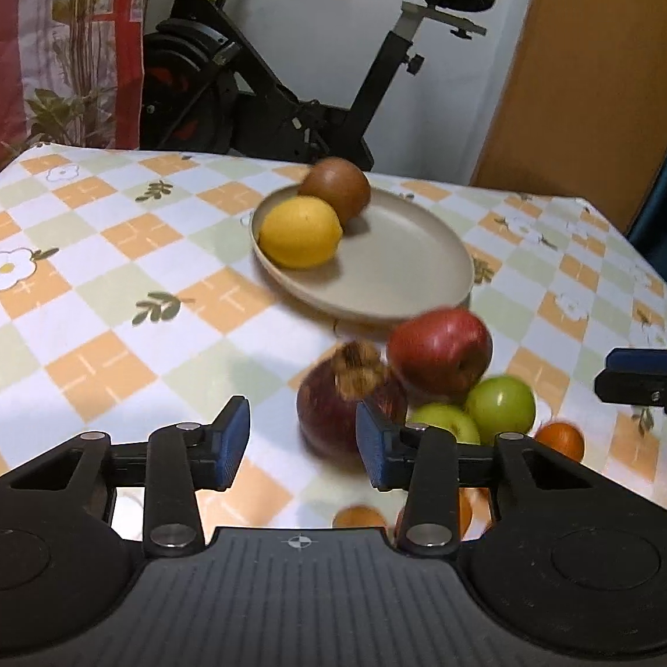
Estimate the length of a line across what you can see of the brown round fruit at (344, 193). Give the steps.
Physical span ≈ 6.1 cm
Edges: (310, 167), (364, 208)
Span in the image = √((364 − 310)² + (208 − 167)²) = 68 px
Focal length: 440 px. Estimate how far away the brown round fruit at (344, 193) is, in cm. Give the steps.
Distance = focal length × physical span / span in the image = 440 × 6.1 / 68 = 39.5 cm
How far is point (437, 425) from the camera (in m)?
0.211
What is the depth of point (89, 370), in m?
0.247
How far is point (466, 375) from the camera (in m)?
0.245
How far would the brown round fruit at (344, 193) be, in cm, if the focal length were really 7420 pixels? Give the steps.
Distance = focal length × physical span / span in the image = 7420 × 6.1 / 68 = 665.6 cm
